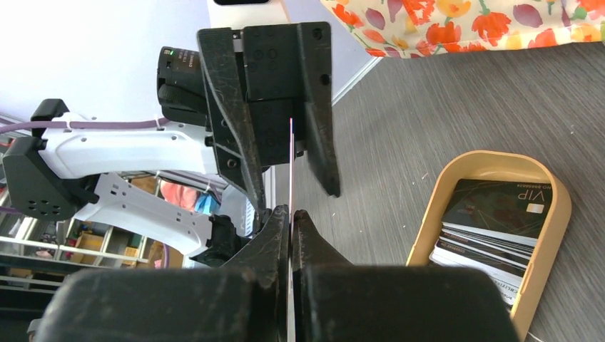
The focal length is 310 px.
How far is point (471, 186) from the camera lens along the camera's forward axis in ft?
1.008

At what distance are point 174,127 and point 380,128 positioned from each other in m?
0.294

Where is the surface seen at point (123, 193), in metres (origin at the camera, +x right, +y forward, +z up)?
(-0.248, 0.433, -0.026)

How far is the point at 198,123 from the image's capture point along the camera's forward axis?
1.061 feet

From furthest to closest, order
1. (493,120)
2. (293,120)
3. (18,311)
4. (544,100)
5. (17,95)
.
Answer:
1. (18,311)
2. (17,95)
3. (493,120)
4. (544,100)
5. (293,120)

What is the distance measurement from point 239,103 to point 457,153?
27.5cm

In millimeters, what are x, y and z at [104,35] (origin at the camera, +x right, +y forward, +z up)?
(-349, 549, 250)

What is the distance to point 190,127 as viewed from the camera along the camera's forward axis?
0.338 metres

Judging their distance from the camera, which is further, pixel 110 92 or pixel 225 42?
pixel 110 92

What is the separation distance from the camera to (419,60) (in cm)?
44.9

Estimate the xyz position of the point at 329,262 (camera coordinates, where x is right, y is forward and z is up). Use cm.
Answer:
(0.8, 8.3, -2.4)

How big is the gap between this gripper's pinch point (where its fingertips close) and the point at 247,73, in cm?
11.1

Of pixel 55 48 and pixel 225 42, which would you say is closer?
pixel 225 42

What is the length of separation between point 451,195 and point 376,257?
131 millimetres

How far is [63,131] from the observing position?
32.9cm

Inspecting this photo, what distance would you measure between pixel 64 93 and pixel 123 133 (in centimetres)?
44.8

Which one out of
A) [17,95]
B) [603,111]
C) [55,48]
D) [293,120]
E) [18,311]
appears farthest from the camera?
[18,311]

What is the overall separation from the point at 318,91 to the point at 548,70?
25.8 centimetres

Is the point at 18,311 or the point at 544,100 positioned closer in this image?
the point at 544,100

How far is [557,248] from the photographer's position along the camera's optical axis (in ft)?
0.798

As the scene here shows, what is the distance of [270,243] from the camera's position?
3.73 inches

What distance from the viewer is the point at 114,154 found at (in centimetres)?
33.6

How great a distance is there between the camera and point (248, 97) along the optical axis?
21.7 cm

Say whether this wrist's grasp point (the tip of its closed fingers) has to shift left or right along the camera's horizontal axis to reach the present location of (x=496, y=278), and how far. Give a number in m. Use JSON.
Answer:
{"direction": "right", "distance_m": 0.171}

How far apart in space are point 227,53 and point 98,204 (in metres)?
0.323

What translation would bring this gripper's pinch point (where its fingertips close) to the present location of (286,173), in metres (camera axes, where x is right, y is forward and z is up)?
(-0.024, 0.525, 0.021)

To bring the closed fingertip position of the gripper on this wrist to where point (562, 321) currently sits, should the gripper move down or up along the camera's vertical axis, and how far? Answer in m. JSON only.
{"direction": "down", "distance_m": 0.095}
